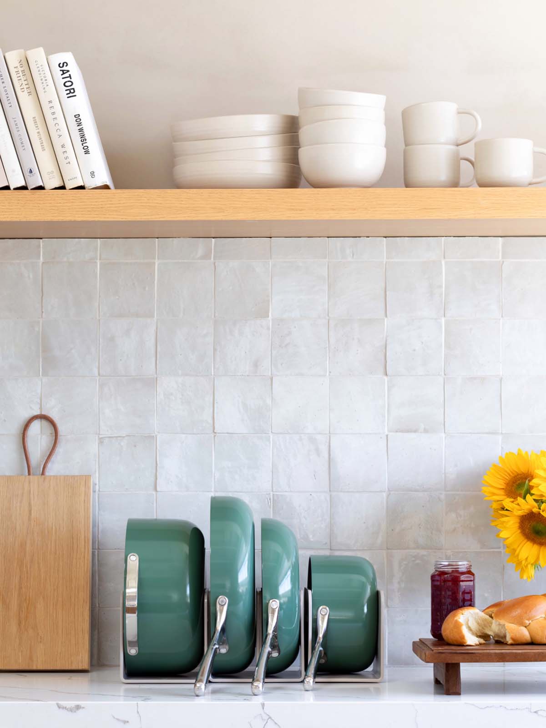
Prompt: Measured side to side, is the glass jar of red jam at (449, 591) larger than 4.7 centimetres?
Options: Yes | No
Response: Yes

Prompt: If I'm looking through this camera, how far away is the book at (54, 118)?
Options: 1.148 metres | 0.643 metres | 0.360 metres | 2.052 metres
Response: 2.052 metres

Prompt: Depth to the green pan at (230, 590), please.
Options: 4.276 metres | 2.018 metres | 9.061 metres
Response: 2.018 metres

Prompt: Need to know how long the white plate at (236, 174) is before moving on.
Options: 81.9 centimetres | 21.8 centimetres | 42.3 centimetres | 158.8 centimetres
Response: 21.8 centimetres

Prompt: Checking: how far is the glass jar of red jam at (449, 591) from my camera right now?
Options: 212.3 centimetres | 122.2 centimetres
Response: 212.3 centimetres

